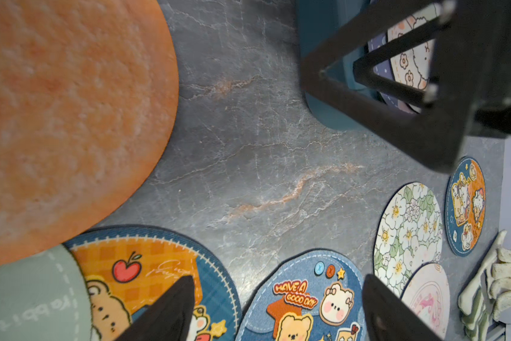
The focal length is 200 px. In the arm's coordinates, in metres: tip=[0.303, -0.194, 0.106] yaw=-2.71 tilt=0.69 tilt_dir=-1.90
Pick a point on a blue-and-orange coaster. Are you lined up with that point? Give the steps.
Blue-and-orange coaster: at (305, 316)
Spot straight below the gripper: (220, 237)
Offset right in the image ≈ 0.091 m
Offset up in the image ≈ -0.091 m
Image right, in the arm's axes = (cos(yaw), sin(yaw)) = (cos(-2.71), sin(-2.71)) = (-0.908, -0.418)
Image up, in the arm's axes = (-sin(yaw), cos(yaw)) = (0.418, -0.908)
Move = offset right × image right + offset up × image up = 0.091 × (-0.908, -0.418) + (-0.091) × (0.418, -0.908) = (-0.121, 0.045) m
New position = tip + move = (0.303, -0.194) + (-0.121, 0.045) = (0.182, -0.149) m
Distance to move = √((-0.121)² + 0.045²) = 0.129 m
Lined up (within 0.02 m)? 0.129 ≥ 0.02, so no
